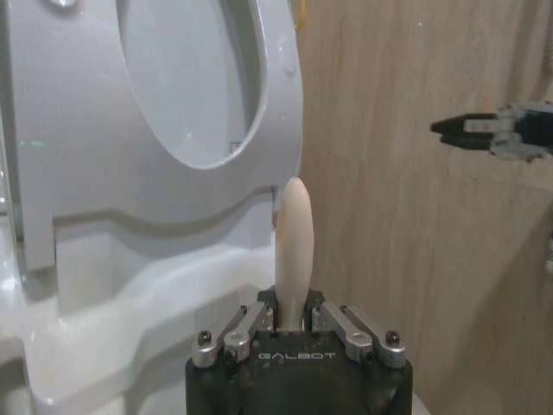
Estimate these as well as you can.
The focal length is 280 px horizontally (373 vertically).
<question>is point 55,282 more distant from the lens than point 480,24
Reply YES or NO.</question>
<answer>NO.</answer>
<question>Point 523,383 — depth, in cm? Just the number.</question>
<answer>58.3</answer>
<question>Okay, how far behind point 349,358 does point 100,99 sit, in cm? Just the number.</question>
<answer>14.7</answer>
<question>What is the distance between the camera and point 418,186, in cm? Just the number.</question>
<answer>67.1</answer>
